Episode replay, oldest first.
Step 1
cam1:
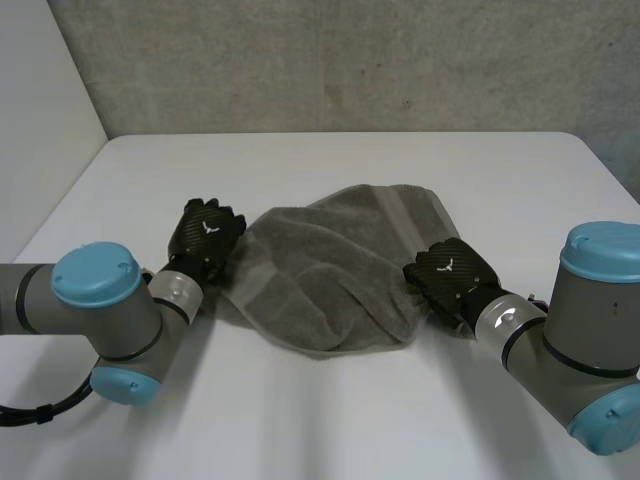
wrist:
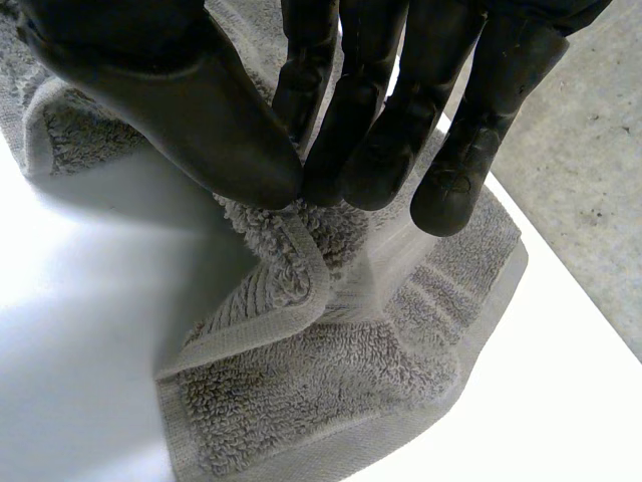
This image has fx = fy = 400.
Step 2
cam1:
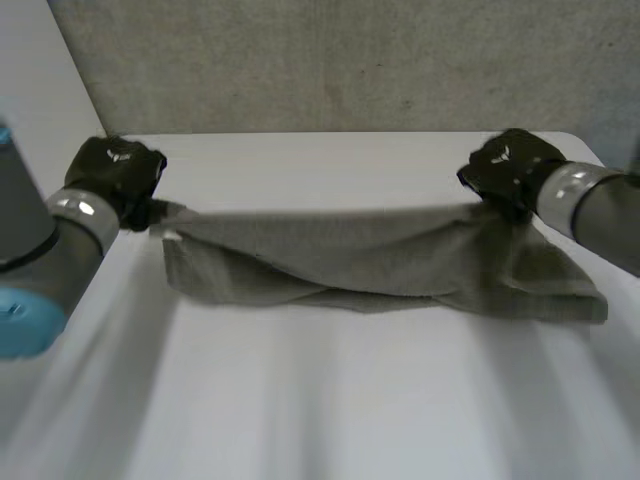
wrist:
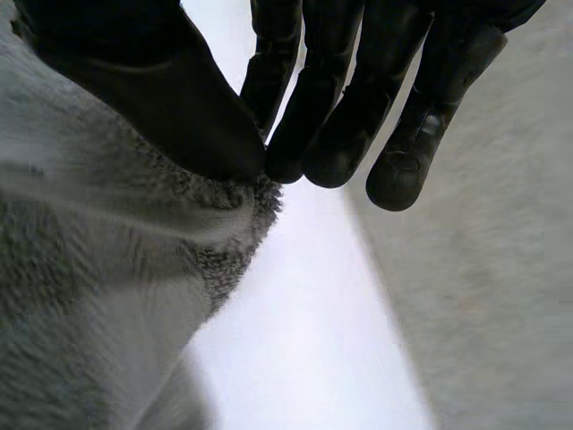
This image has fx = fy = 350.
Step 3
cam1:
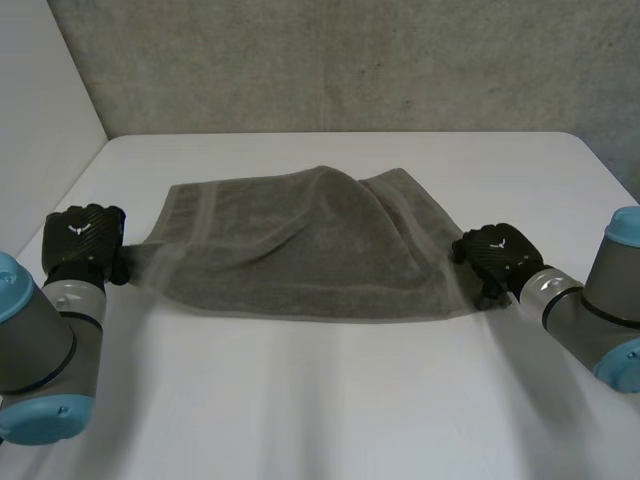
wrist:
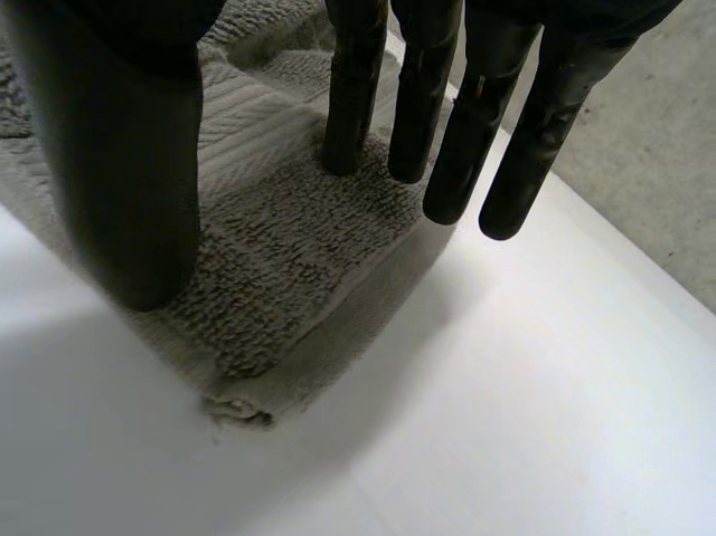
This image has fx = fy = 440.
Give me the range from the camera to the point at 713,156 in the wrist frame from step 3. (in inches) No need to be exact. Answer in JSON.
{"answer_in": 18}
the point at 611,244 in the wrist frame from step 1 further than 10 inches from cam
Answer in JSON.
{"answer": true}
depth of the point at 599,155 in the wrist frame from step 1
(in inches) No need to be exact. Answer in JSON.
{"answer_in": 21}
